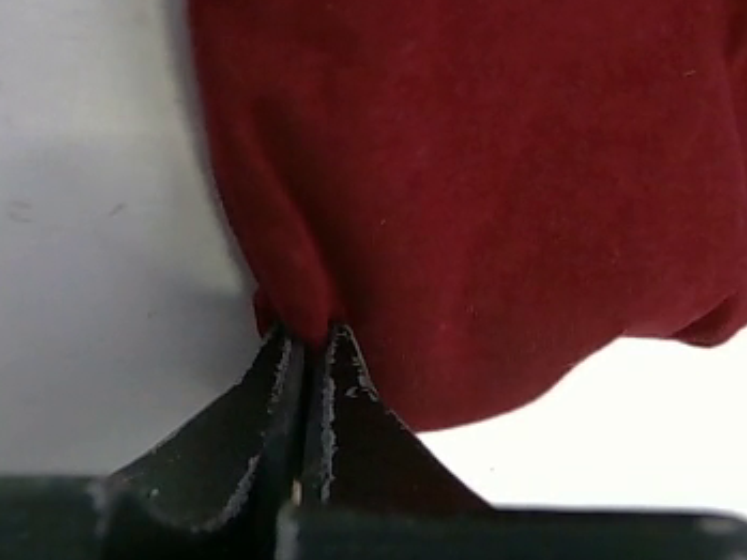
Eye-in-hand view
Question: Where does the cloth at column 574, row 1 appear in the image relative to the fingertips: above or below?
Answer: above

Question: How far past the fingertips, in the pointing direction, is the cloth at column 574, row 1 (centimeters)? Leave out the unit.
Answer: 5.6

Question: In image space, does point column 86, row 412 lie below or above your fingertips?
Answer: below

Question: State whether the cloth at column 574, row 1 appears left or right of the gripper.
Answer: right

